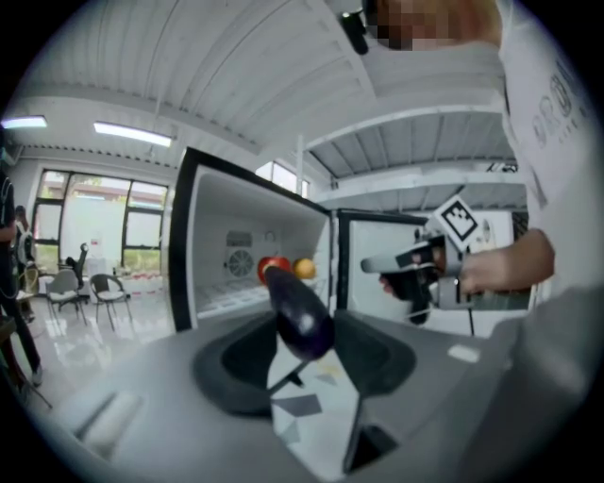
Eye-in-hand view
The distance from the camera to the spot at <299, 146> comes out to 939 millimetres.
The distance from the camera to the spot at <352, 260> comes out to 422 millimetres.
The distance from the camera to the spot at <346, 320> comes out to 79 millimetres.
